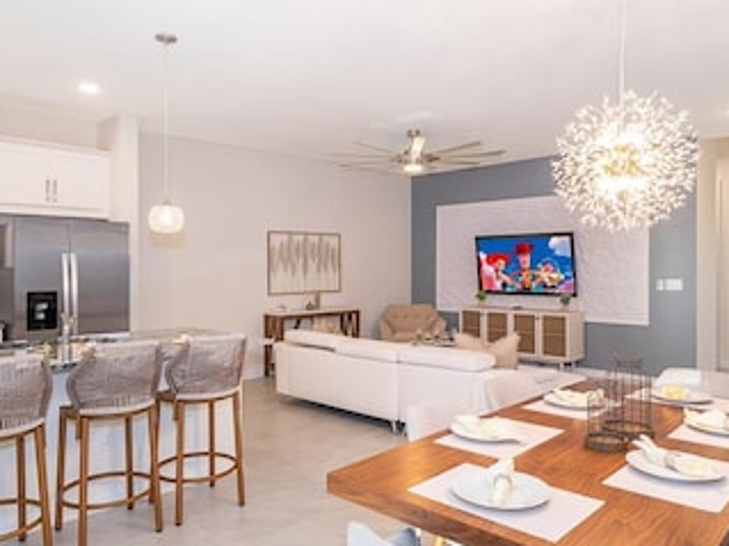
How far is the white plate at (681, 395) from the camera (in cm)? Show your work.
Endpoints: (651, 393), (712, 398)
Actual span ~ 28.8 cm
Apparent span = sqrt((712 - 651)**2 + (398 - 393)**2) = 61 px
Focal length ~ 590 px
Depth = focal length * actual span / apparent span = 590 * 28.8 / 61 = 278.6 cm
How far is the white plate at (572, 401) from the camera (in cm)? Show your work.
Endpoints: (542, 398), (602, 400)
Actual span ~ 27.3 cm
Apparent span = sqrt((602 - 542)**2 + (400 - 398)**2) = 60 px
Depth = focal length * actual span / apparent span = 590 * 27.3 / 60 = 268.4 cm
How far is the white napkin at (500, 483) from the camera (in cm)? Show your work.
Endpoints: (501, 459), (501, 507)
Actual span ~ 13.0 cm
Apparent span = 507 - 459 = 48 px
Depth = focal length * actual span / apparent span = 590 * 13.0 / 48 = 159.8 cm
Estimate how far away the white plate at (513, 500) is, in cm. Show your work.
Endpoints: (450, 486), (550, 497)
Actual span ~ 28.1 cm
Apparent span = sqrt((550 - 450)**2 + (497 - 486)**2) = 101 px
Depth = focal length * actual span / apparent span = 590 * 28.1 / 101 = 164.1 cm
